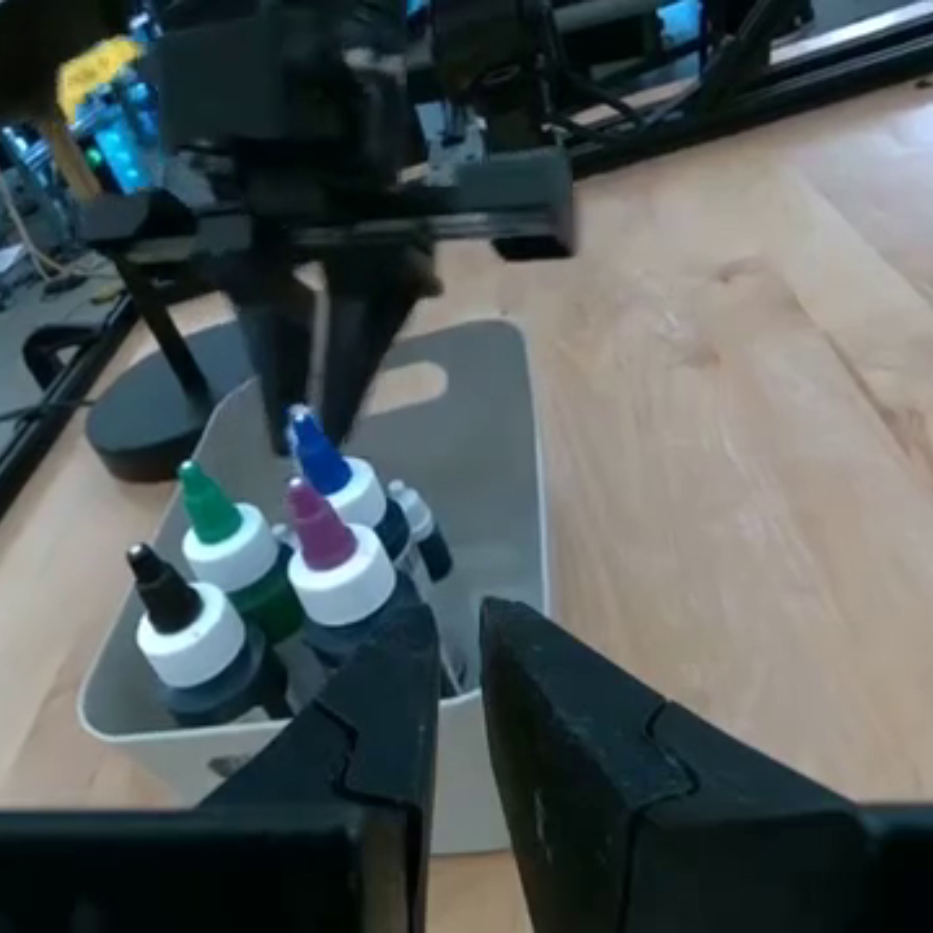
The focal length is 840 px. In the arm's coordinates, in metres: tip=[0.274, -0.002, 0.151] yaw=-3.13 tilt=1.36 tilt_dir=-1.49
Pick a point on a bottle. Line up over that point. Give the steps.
Bottle: pixel (206, 651)
Spot straight below the gripper: below the image
Gap right in the image ~ -0.080 m
Gap up in the image ~ 0.085 m
Image right, in the arm's axes = (cos(yaw), sin(yaw)) = (cos(-3.13), sin(-3.13)) = (-1.000, -0.012)
Image up, in the arm's axes = (-sin(yaw), cos(yaw)) = (0.012, -1.000)
Move = gap right * image right + gap up * image up = -0.080 * (-1.000, -0.012) + 0.085 * (0.012, -1.000) = (0.081, -0.084) m
New position = tip + move = (0.274, -0.002) + (0.081, -0.084) = (0.355, -0.086) m
Distance to move = sqrt(0.081**2 + (-0.084)**2) = 0.117 m
Lined up already (within 0.02 m)? 0.117 >= 0.02, so no
